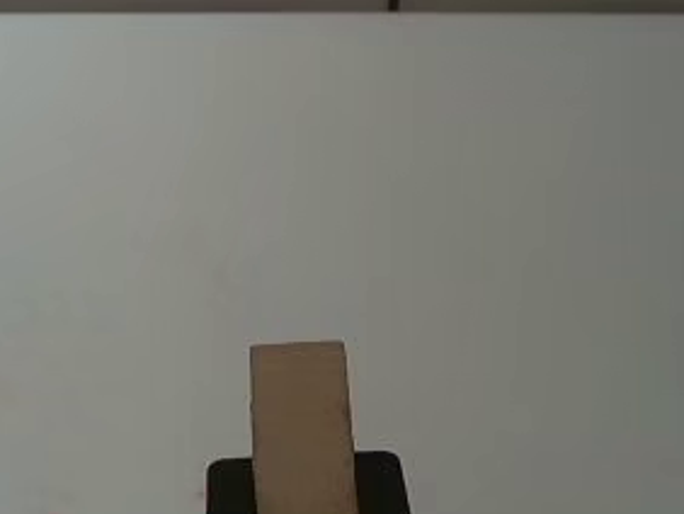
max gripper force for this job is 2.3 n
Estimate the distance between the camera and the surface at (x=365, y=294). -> 327 millimeters
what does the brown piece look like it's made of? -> it looks like wood or cardboard.
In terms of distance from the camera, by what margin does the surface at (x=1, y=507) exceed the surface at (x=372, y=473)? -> 116 millimeters
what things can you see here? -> there's a brown flat strip, a black piece with rounded corners behind it, and a big pale surface.
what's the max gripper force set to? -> it's set to 2.3 n.
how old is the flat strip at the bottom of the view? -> i can't tell its age from a photo.
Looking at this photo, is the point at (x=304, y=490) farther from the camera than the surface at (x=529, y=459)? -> no
